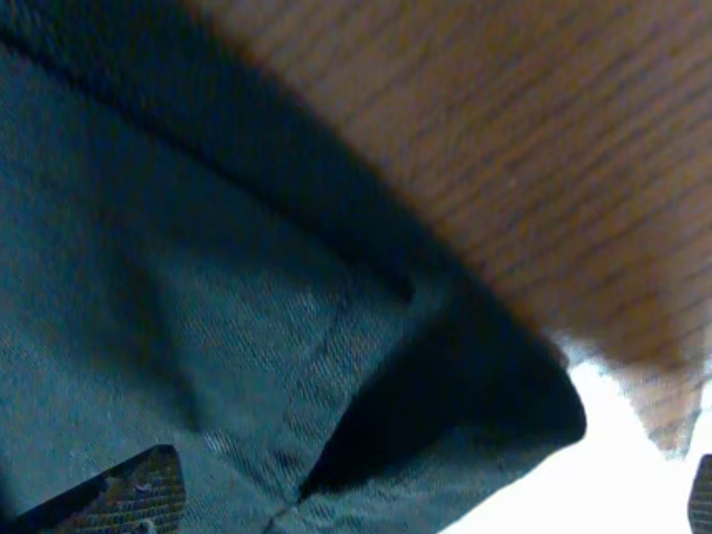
<question>In which direction and by how much should the end effector translate sideways to align with the garment at (188, 293), in cm? No need to be exact.</question>
<answer>left 4</answer>
<question>Up or down, going by the wrist camera, to point the end effector at the garment at (188, 293)?</question>
<answer>up</answer>
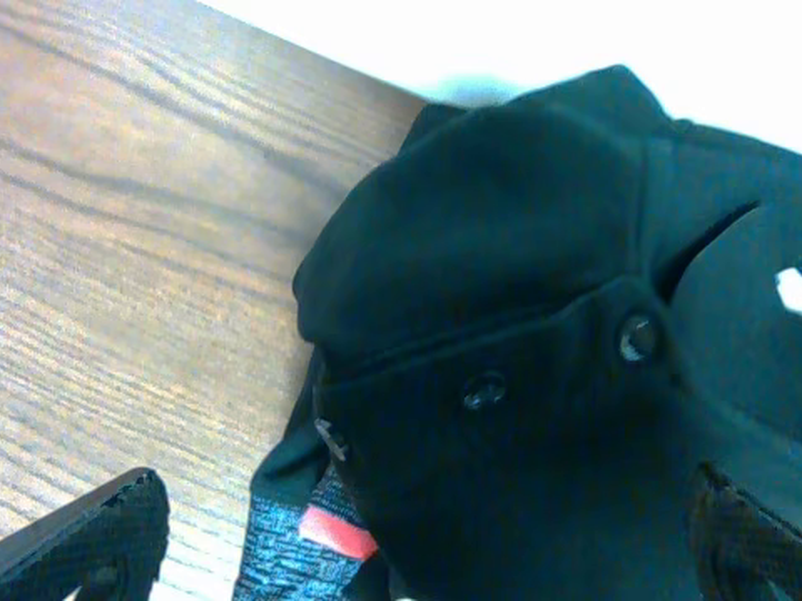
<question>In which direction and by how much should the end effector translate sideways to align with the garment at (498, 261), in cm? No need to be exact.</question>
<answer>right 3</answer>
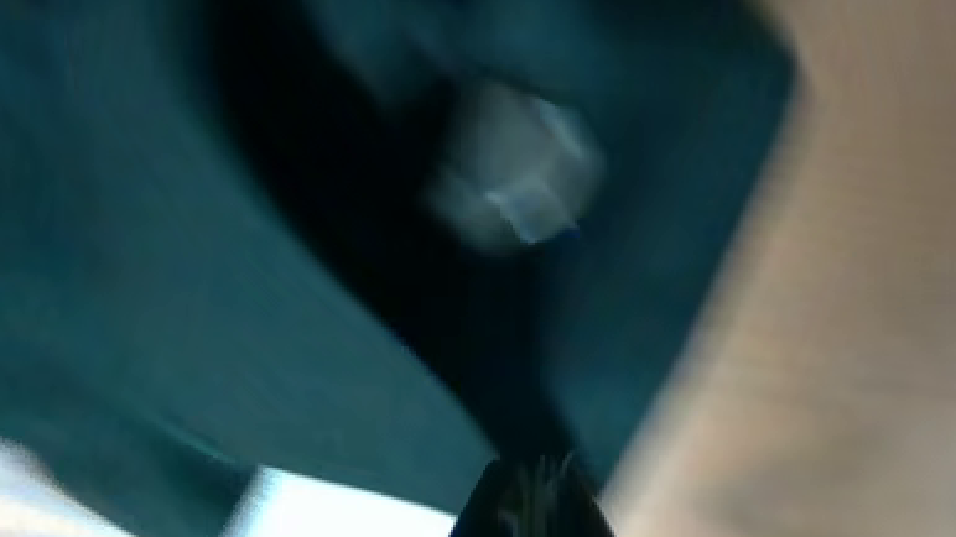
<question>In which direction and by how much should the end effector translate sideways to align with the garment at (102, 256), in cm? No need to be exact.</question>
<answer>left 12</answer>
